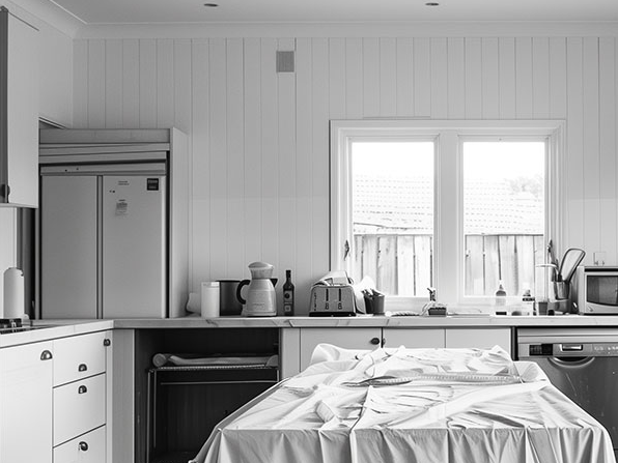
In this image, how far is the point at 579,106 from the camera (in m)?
5.49

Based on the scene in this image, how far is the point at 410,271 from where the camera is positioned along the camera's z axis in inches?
223

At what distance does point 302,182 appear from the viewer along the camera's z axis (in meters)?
5.71

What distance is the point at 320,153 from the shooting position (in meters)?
5.70

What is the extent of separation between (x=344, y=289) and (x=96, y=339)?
54.5 inches

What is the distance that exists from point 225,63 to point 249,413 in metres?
3.89

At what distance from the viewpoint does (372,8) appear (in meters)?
5.36

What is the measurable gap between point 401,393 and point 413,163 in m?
3.36

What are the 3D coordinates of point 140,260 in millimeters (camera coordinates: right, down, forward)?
(-954, 172, 5367)

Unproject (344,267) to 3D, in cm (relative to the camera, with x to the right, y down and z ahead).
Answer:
(23, 23, 566)

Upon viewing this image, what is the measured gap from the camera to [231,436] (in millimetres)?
2035

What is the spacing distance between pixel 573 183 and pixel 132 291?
108 inches

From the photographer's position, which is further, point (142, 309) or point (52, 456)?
point (142, 309)

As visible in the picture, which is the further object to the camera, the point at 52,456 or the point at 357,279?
the point at 357,279

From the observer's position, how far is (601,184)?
5434 mm

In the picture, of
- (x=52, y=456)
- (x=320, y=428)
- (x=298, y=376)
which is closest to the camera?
(x=320, y=428)

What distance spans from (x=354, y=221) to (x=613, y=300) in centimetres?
171

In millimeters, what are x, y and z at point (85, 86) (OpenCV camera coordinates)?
(-1375, -902, 5937)

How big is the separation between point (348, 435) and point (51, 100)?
13.5 ft

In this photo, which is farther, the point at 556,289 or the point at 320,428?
the point at 556,289

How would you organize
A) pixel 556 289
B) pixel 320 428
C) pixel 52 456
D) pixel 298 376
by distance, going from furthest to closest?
pixel 556 289
pixel 52 456
pixel 298 376
pixel 320 428

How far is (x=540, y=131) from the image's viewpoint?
556cm

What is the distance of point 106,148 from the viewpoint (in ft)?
17.9
